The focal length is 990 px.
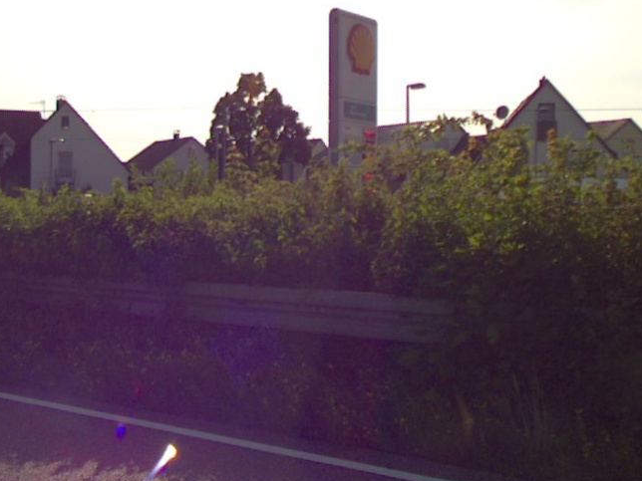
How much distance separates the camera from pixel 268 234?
7638mm

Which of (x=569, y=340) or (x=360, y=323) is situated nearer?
(x=569, y=340)

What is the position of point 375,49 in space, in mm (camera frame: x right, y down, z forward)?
(1489, -5311, 28573)

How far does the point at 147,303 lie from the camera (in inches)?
304

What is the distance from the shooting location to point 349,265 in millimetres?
7121

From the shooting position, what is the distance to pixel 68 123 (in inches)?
2884

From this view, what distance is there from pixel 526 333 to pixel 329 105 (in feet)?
70.5

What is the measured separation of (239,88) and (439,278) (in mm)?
48786

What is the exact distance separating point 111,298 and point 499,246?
10.9ft

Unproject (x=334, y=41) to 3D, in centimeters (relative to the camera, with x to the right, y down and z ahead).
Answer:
(33, -527, 2707)

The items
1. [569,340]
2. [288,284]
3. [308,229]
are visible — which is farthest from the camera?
[308,229]

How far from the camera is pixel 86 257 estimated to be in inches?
307

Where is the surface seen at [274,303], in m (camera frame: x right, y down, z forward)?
(-0.34, 0.43, 7.12)

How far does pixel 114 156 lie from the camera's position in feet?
215

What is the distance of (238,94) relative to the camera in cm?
5429

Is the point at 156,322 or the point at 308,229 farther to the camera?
the point at 156,322

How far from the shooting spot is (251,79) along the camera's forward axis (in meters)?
55.6

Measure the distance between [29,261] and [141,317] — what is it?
1126mm

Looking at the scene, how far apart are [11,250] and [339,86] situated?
19.3 metres

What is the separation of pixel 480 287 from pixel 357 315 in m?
0.90

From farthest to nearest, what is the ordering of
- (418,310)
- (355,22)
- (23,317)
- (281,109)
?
(281,109)
(355,22)
(23,317)
(418,310)

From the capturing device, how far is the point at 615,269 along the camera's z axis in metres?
5.91
